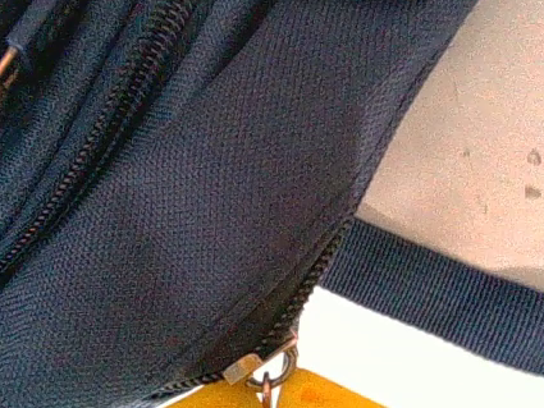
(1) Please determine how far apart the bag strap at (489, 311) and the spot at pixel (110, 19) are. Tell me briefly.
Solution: Estimated: 140 mm.
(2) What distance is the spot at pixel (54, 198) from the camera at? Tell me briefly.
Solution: Close to 118 mm.
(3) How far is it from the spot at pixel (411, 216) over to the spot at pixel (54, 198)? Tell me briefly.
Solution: Somewhere around 98 mm.
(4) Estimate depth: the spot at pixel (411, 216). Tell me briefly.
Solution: Approximately 149 mm.
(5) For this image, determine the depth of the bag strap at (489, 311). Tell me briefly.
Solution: 145 mm, roughly.
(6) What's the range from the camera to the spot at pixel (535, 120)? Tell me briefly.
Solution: About 143 mm.
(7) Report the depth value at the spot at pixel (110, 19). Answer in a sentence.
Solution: It's roughly 150 mm from the lens.
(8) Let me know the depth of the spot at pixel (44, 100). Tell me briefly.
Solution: Somewhere near 143 mm.
